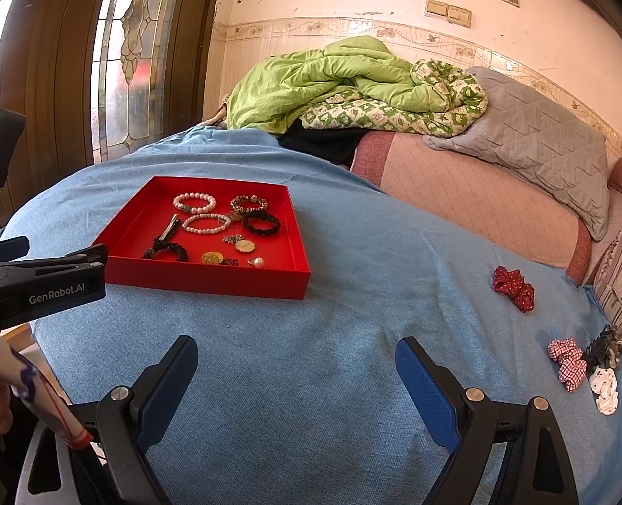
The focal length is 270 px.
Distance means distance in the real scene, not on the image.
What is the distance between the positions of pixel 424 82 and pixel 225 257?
68.3 centimetres

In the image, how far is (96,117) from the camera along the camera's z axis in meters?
0.655

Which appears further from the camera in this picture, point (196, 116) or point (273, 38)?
point (196, 116)

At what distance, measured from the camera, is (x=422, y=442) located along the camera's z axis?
0.145 meters

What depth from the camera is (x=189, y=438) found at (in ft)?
0.414

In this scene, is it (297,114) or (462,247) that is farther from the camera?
(297,114)

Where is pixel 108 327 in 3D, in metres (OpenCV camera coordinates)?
(-0.180, 0.065, 0.178)

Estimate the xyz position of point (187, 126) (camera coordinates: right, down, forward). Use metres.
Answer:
(-0.594, -0.629, 1.095)

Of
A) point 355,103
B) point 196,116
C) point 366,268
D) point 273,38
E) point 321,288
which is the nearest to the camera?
point 321,288

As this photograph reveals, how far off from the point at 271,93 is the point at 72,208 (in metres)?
0.648

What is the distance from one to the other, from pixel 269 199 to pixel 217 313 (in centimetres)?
26.0

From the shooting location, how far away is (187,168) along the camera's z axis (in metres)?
0.497

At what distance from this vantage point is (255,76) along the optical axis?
755mm

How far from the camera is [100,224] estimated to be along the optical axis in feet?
0.967

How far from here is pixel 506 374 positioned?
8.46 inches

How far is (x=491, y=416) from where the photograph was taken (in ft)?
0.174

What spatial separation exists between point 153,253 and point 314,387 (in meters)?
0.220
